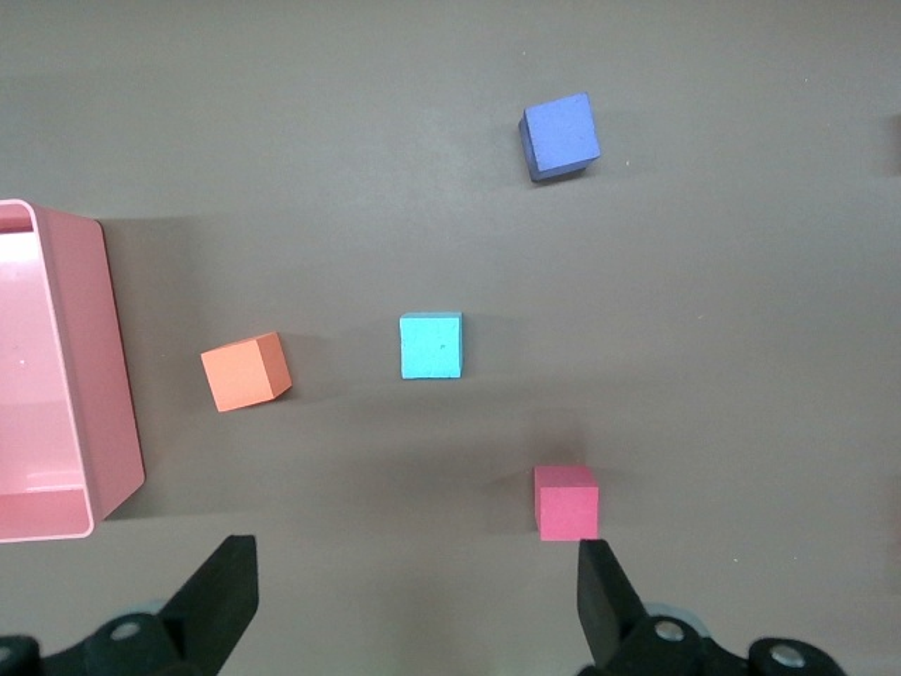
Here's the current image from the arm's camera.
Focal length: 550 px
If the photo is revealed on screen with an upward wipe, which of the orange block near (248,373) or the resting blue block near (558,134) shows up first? The orange block
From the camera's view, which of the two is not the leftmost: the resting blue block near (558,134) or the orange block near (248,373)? The resting blue block
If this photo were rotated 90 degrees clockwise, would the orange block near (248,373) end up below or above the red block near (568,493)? Above
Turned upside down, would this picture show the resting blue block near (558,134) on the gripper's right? No
